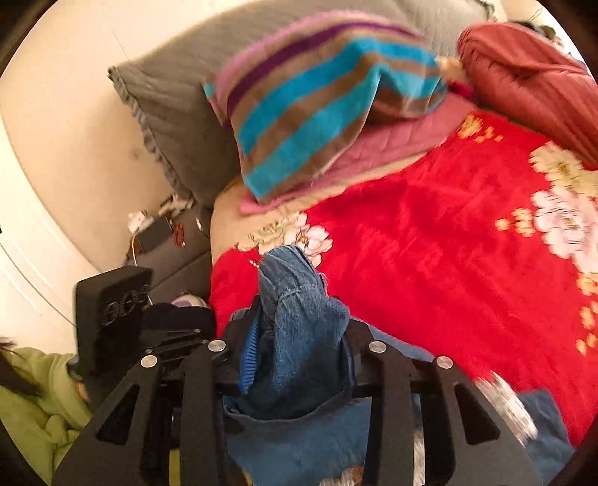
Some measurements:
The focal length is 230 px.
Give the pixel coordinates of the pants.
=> (295, 322)
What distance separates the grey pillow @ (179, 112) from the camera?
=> 20.6 inches.
